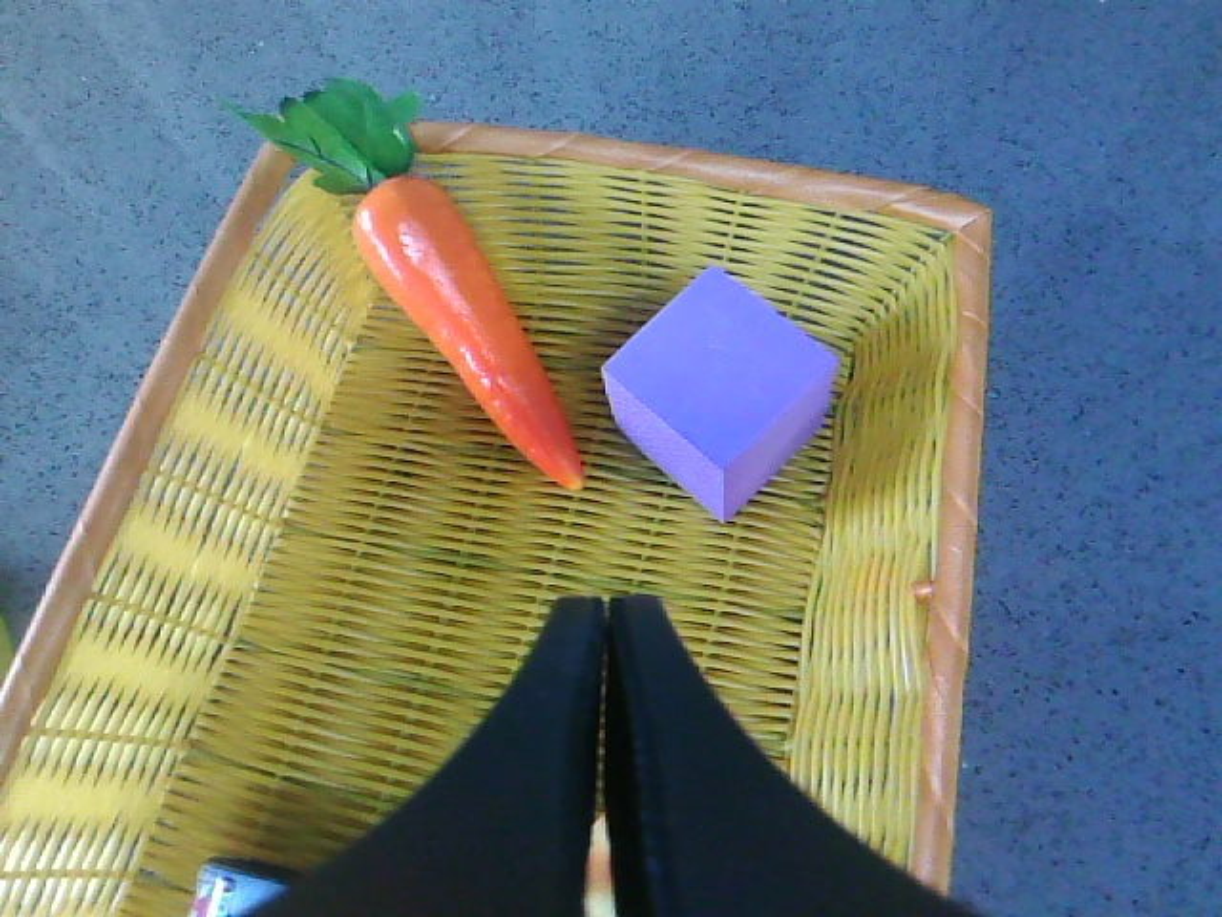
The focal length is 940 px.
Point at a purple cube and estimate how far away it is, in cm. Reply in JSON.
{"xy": [724, 388], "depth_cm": 32.8}
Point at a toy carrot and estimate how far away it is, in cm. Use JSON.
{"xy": [463, 316], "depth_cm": 36.6}
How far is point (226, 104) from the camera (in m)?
0.490
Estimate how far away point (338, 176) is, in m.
0.373
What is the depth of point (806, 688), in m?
0.343
